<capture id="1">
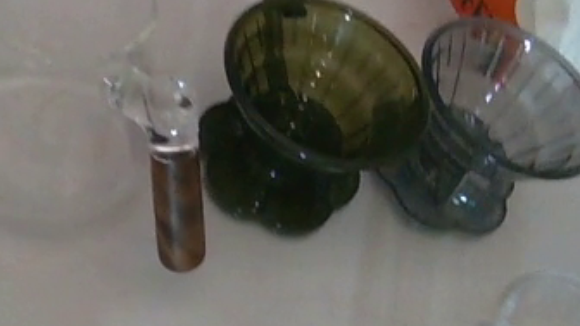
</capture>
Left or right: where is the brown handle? left
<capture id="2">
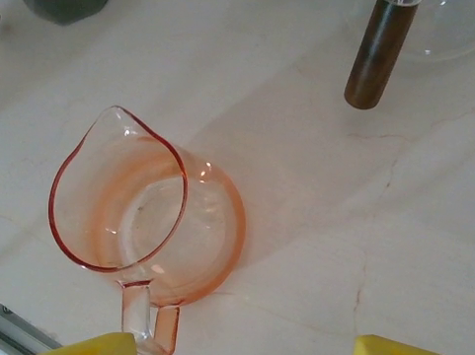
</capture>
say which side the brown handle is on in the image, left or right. right
